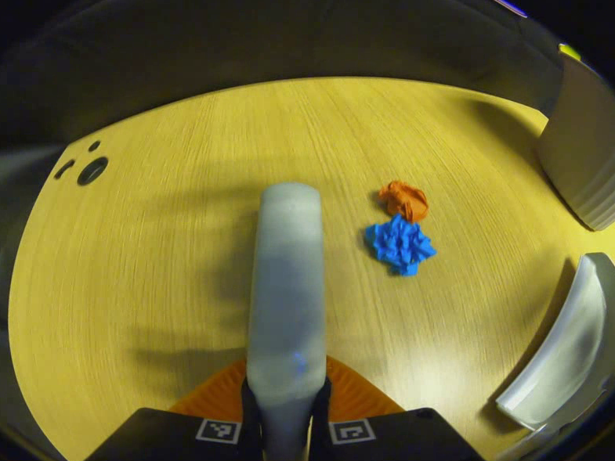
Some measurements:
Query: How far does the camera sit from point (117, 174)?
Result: 22.9 cm.
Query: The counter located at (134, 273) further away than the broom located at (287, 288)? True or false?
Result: True.
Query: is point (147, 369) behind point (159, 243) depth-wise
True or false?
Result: False.
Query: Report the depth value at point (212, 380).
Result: 9.5 cm.
